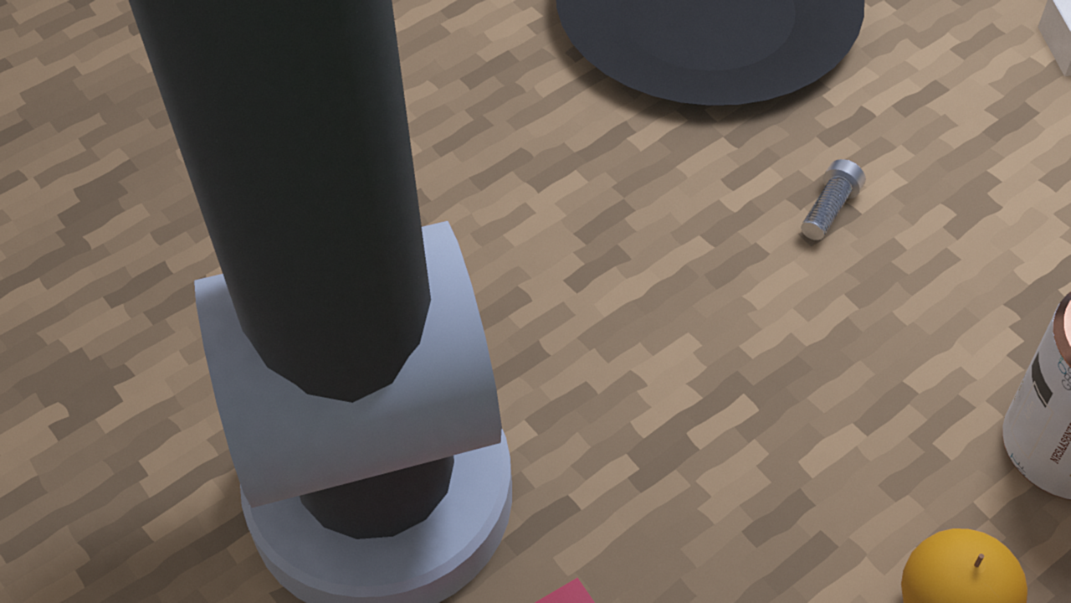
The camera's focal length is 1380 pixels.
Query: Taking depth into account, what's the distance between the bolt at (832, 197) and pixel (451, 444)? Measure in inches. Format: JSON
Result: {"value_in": 13.5}
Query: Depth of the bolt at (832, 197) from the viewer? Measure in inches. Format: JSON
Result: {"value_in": 33.8}
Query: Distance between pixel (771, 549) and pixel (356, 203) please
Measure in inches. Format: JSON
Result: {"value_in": 13.8}
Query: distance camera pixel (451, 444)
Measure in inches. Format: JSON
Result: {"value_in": 24.9}
